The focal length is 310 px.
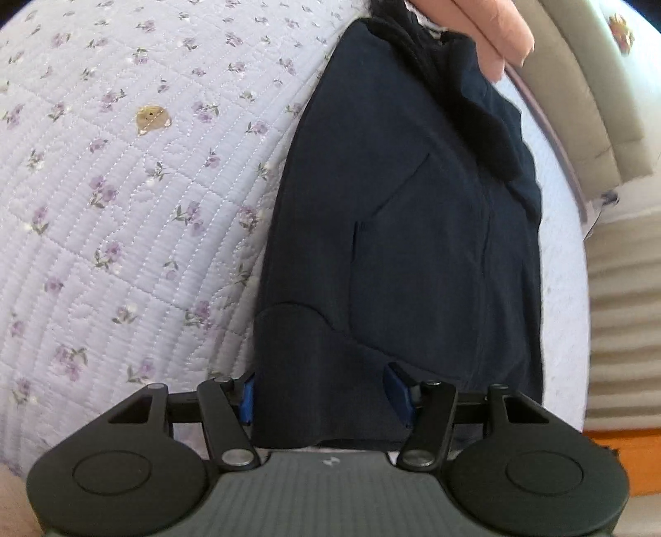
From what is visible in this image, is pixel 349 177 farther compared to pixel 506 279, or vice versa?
pixel 506 279

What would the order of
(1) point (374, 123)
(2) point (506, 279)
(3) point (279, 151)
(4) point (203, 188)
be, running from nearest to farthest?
(4) point (203, 188), (3) point (279, 151), (1) point (374, 123), (2) point (506, 279)

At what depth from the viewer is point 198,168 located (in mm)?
153

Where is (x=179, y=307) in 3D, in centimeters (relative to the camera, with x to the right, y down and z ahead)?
(-7.6, 0.8, 13.8)

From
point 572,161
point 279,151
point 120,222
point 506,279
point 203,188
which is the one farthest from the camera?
point 572,161

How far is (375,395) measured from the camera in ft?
0.571

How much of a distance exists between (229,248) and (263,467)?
12.5cm

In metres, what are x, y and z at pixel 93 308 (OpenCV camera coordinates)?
(-0.112, 0.008, 0.111)

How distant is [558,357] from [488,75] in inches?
27.33

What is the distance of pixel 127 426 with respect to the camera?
0.061m

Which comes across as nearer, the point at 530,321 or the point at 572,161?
the point at 530,321

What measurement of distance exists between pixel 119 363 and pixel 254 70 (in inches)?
8.48

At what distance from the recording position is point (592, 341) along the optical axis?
52.13 inches

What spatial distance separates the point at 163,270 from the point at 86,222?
0.164 ft

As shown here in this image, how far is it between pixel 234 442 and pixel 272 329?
3.09 inches

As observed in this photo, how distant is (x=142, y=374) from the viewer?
12.2 centimetres

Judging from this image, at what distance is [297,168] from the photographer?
0.177 meters

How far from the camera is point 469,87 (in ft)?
1.078

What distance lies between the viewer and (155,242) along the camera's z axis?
134mm

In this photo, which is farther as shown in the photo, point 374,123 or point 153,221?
point 374,123

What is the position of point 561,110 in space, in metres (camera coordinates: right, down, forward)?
(1.019, -0.816, 0.925)

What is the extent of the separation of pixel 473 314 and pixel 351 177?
0.578 ft

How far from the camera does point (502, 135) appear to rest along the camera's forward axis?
332mm
